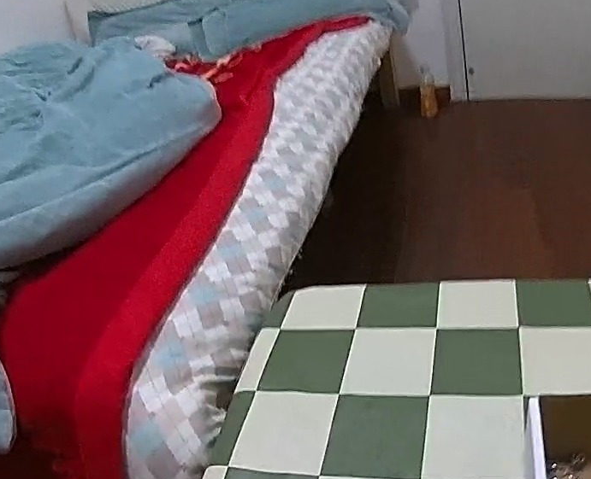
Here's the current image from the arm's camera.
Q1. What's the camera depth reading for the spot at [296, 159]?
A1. Depth: 0.86 meters.

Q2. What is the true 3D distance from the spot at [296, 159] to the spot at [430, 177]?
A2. About 0.92 meters.

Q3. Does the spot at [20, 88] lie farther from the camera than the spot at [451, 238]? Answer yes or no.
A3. no

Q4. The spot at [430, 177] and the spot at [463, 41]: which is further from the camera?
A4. The spot at [463, 41] is the more distant one.

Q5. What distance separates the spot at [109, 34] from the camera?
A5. It's about 2.25 meters away.

